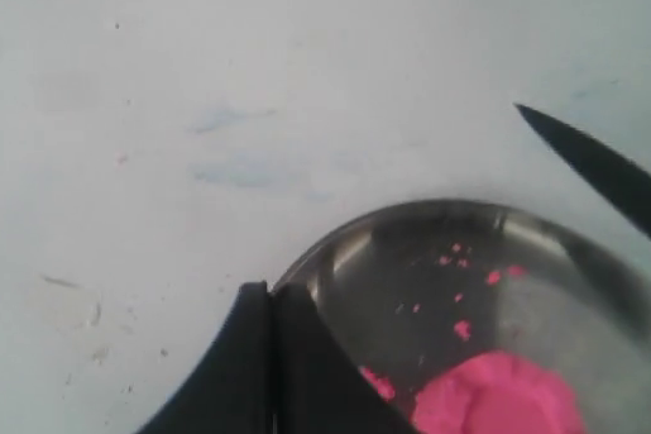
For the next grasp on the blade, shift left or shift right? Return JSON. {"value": "right"}
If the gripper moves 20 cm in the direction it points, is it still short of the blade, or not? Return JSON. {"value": true}
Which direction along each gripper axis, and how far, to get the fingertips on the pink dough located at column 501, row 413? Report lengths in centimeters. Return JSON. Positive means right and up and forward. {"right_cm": 9.1, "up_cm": -10.7, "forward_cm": 9.6}
